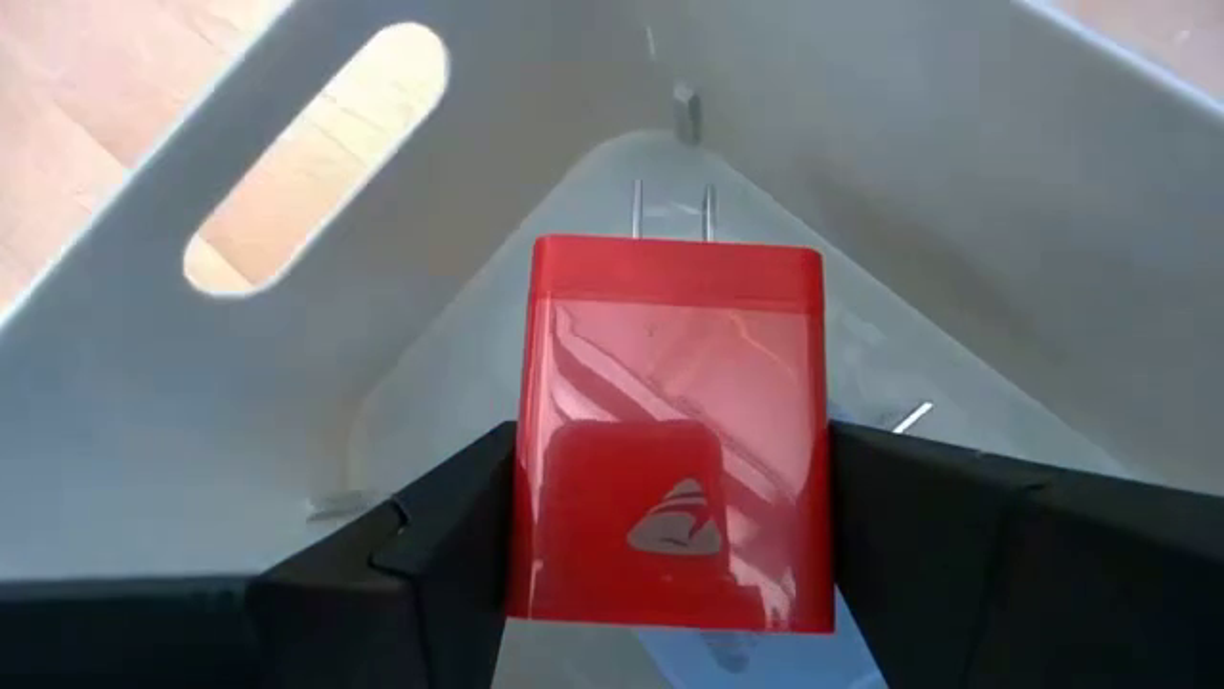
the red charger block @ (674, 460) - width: 4.3 cm
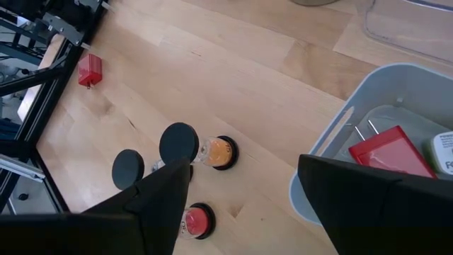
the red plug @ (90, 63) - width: 5.0 cm
